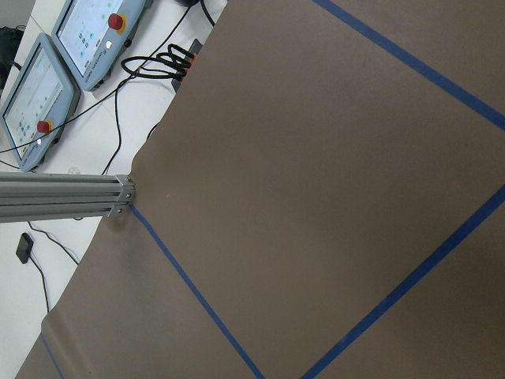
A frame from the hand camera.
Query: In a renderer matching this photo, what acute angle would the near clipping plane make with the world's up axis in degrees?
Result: 58 deg
